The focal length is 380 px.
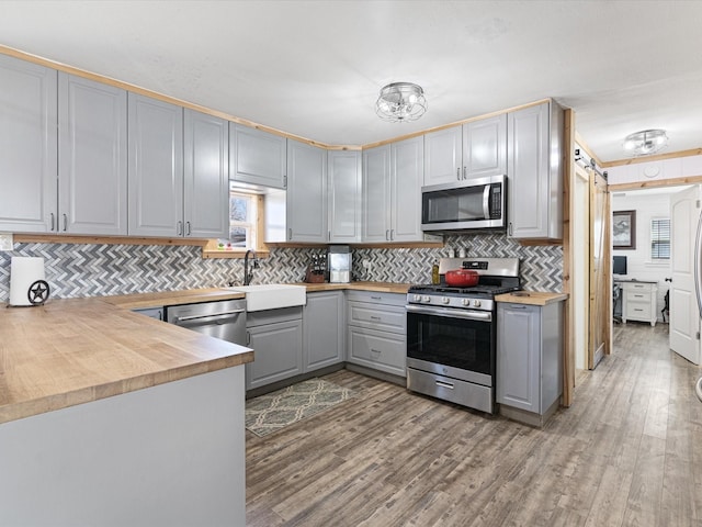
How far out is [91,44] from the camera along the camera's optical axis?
2135 millimetres

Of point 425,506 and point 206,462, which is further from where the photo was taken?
point 425,506

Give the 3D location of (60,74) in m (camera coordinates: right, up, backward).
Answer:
(-1.80, 1.18, -2.36)

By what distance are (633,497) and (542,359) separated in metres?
0.91

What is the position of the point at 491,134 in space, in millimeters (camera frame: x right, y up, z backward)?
(1161, 1061, -3121)

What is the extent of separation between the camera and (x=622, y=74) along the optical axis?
96.6 inches

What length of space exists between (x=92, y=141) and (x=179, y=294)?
3.88 feet

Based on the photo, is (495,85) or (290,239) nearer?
(495,85)

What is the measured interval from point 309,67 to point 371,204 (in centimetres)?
184

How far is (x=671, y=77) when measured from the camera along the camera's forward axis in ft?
8.19

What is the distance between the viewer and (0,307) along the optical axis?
220 cm

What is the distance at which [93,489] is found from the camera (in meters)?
0.91

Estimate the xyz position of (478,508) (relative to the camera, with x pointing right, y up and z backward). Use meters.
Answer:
(0.62, -1.19, -1.84)

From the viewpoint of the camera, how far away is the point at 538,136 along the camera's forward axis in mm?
2885

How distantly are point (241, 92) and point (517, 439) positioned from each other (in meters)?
3.09

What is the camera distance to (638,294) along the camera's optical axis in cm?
644

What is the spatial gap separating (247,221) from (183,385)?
2970mm

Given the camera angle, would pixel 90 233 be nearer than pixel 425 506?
No

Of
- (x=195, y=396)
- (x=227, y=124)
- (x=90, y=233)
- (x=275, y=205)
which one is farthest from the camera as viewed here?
(x=275, y=205)

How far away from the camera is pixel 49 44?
2.13 metres

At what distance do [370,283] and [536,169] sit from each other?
77.4 inches

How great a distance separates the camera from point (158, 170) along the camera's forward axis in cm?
279

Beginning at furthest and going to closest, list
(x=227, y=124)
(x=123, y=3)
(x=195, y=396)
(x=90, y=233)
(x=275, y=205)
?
(x=275, y=205) > (x=227, y=124) > (x=90, y=233) > (x=123, y=3) > (x=195, y=396)
